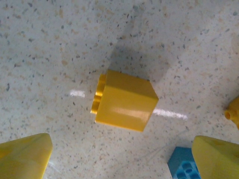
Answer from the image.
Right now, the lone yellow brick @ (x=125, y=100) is 2.7 cm from the gripper tips.
